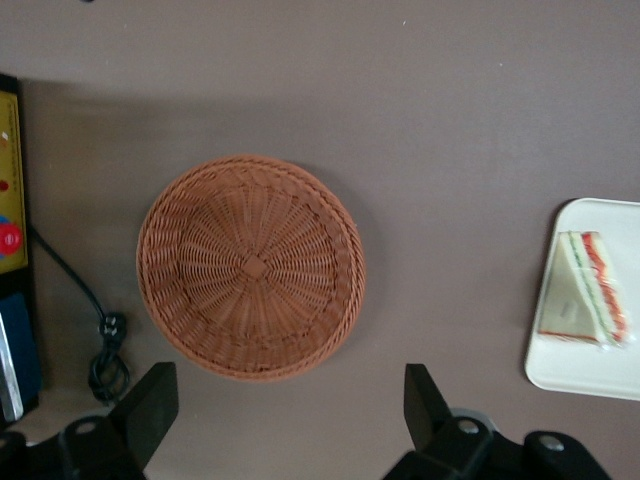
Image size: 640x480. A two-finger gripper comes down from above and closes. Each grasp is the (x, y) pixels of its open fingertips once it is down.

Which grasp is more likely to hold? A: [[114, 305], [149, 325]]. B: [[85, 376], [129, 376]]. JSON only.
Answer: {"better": "B", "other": "slips"}

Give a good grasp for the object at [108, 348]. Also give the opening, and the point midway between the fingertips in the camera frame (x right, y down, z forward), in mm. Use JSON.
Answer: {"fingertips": [[89, 343], [135, 375]], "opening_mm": 84, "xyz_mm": [-318, 173, 584]}

